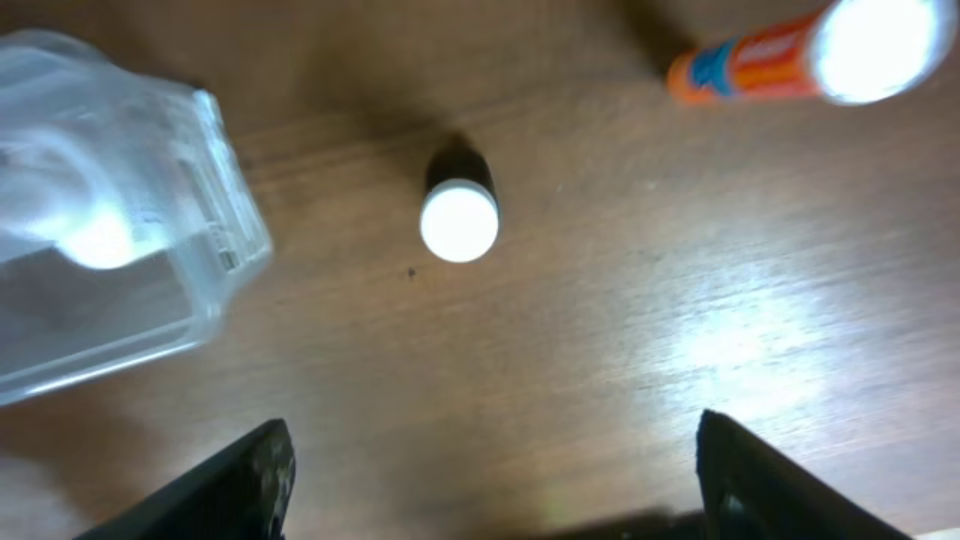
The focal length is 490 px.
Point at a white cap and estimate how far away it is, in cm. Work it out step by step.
Position in the image: (461, 215)
Edge pixels: (459, 179), (459, 261)
Size in the image = 261 − 179 = 82 px
Actual size ≈ 3.1 cm
Distance = focal length × actual size / size in the image = 490 × 3.1 / 82 = 18.5 cm
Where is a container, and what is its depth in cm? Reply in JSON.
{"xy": [135, 239], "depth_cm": 20.8}
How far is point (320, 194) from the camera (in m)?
0.294
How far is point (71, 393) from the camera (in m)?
0.338
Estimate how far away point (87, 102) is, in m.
0.191
